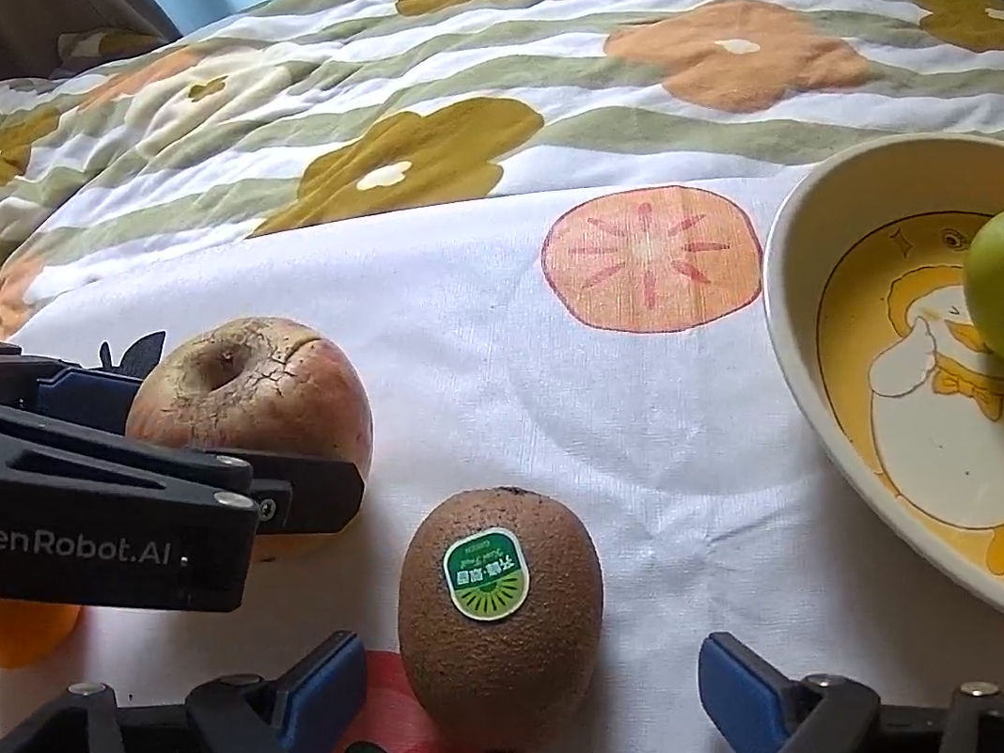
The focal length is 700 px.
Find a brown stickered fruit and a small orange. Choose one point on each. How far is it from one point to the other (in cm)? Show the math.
Brown stickered fruit: at (499, 682), depth ~ 14.7 cm
Small orange: at (3, 632), depth ~ 18.1 cm
Gap in the image plane ~ 16.8 cm
Depth gap = 18.1 - 14.7 = 3.4 cm
Total distance = sqrt(gap in the image plane**2 + depth gap**2) = sqrt(16.8**2 + 3.4**2) = 17.1 cm
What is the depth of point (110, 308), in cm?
30.1
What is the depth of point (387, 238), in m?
0.280
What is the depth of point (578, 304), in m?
0.240
